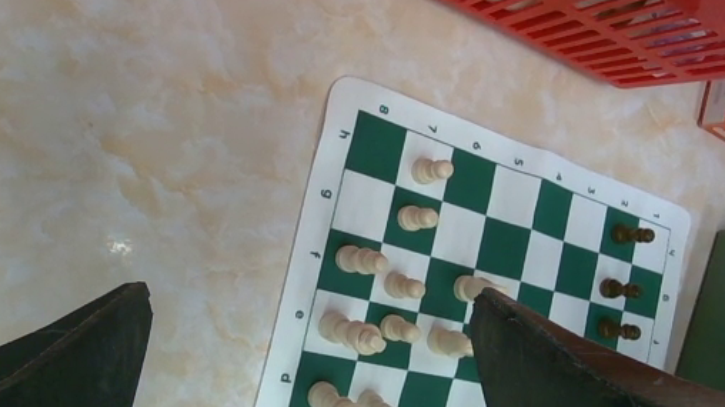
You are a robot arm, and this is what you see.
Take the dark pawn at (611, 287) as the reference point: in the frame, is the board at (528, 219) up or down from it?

Up

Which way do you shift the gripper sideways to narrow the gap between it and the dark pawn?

Right

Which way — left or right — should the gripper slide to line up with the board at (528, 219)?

Right

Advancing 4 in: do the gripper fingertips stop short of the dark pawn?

Yes

